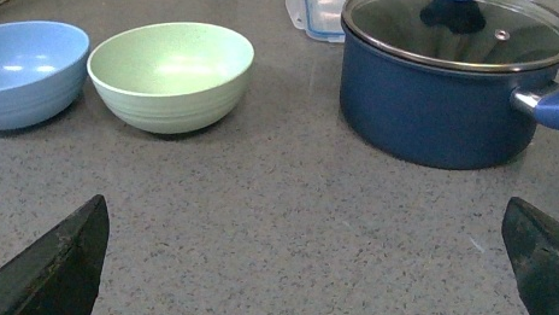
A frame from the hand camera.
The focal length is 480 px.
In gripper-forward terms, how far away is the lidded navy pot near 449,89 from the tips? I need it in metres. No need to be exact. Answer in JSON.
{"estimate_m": 0.19}

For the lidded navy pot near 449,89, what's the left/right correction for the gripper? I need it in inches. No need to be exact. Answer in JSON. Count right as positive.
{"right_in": 5}

